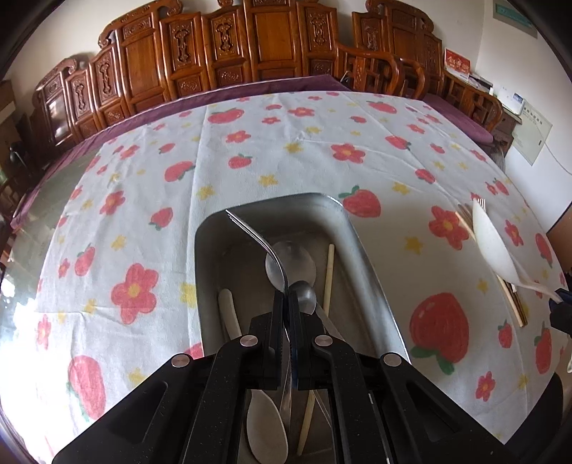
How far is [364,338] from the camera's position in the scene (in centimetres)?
16.4

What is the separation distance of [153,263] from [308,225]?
0.561 ft

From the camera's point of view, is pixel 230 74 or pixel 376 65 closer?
pixel 376 65

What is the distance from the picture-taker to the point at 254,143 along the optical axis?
0.33 meters

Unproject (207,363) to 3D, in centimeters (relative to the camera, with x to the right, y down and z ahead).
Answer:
(-3.0, 4.6, 7.1)

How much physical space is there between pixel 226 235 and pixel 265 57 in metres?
1.12

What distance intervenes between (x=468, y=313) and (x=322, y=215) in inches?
7.63

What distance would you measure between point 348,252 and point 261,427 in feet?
0.52

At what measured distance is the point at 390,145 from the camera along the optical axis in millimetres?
327

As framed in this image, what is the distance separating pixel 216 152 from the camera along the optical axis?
31.7 cm

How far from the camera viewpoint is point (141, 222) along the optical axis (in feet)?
0.80

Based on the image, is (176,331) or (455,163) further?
(455,163)

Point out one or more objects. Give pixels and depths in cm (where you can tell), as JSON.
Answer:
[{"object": "steel tray", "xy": [361, 257], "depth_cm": 15.5}, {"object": "chopstick", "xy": [328, 278], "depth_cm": 19.0}, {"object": "pale spoon", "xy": [266, 424], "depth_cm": 12.0}, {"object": "metal fork", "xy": [264, 246]}]

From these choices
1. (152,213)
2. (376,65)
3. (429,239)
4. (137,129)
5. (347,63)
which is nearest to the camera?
(429,239)

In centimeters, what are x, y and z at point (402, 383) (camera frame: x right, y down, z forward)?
(3.7, 4.5, 5.2)

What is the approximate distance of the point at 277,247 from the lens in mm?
197

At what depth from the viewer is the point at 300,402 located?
13.7 centimetres

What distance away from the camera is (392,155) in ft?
1.01
